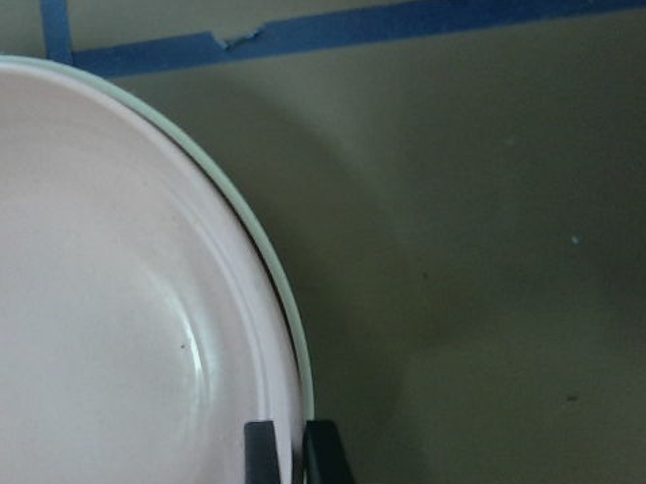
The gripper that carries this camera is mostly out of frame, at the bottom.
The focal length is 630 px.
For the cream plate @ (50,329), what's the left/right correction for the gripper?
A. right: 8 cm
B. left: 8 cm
B
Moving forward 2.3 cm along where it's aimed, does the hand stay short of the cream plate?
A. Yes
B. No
A
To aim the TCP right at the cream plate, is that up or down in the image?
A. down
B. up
B
